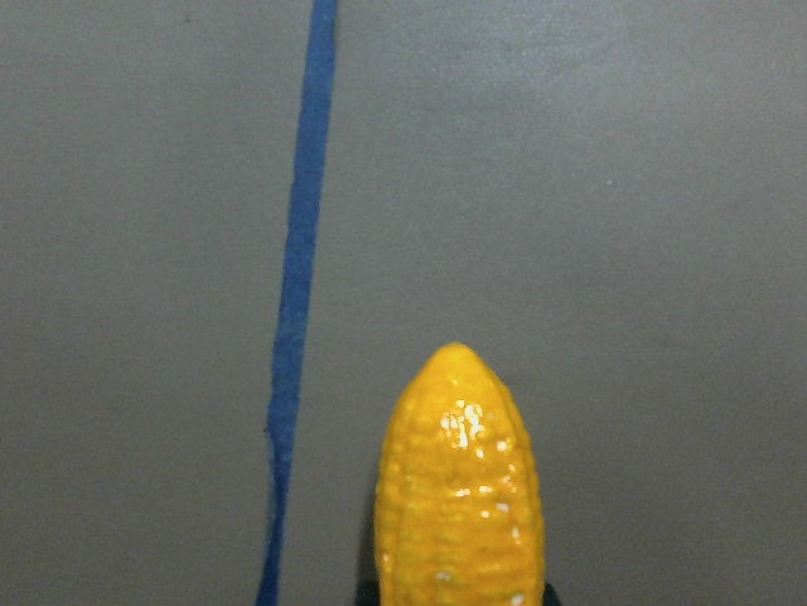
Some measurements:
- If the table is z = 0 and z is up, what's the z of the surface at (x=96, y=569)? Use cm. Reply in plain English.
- Its height is 0 cm.
